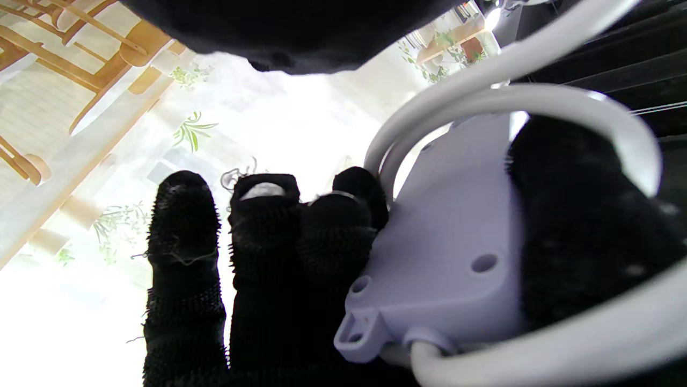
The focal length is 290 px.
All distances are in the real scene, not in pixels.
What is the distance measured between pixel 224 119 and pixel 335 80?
0.292 meters

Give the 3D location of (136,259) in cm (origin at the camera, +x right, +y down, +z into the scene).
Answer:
(-32.1, 10.1, 47.0)

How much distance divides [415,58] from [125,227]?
899mm

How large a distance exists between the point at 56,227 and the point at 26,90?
21.8cm

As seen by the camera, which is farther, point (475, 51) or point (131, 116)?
point (475, 51)

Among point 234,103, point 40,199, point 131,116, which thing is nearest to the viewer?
point 40,199

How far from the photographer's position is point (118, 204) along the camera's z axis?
18.58 inches

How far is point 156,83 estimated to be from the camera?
530 millimetres

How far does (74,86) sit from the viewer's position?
1.552 ft

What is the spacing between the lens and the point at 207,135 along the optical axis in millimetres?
555

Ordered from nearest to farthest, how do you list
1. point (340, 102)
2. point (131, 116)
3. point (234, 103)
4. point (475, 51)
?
point (131, 116) → point (234, 103) → point (340, 102) → point (475, 51)

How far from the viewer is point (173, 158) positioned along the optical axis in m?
0.521

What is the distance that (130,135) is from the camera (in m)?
0.498

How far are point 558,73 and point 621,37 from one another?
0.463 m

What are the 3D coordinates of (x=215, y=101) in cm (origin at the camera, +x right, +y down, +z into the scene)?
(-23.5, -18.6, 57.1)

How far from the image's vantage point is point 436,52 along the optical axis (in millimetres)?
1009

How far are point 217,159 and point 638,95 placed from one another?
2891mm

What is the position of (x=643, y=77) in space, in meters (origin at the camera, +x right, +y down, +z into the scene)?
(2.152, -0.833, 2.008)

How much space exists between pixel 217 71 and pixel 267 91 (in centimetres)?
10.2

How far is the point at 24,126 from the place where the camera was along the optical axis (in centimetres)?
43.3

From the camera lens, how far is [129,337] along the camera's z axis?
0.450 metres

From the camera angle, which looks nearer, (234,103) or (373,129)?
(234,103)

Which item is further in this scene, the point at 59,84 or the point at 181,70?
the point at 181,70
